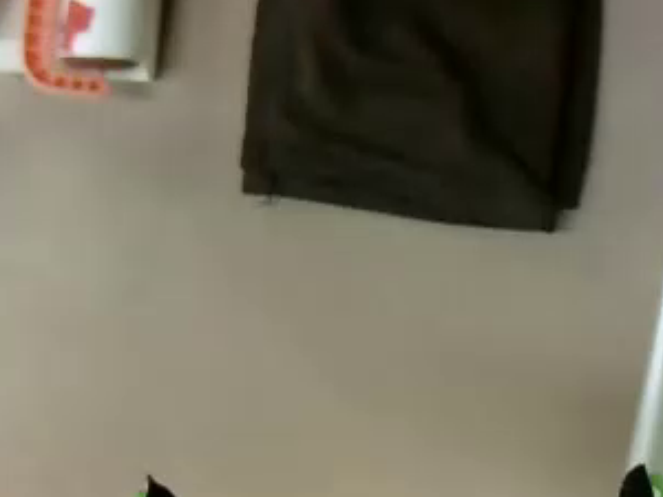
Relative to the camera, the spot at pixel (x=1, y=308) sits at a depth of 534 mm.
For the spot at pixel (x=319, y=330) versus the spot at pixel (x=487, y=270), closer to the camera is the spot at pixel (x=487, y=270).
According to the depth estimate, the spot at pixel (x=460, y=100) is 302 mm from the camera.
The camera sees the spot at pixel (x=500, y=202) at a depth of 298 mm.
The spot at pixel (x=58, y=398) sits 497 mm from the camera.
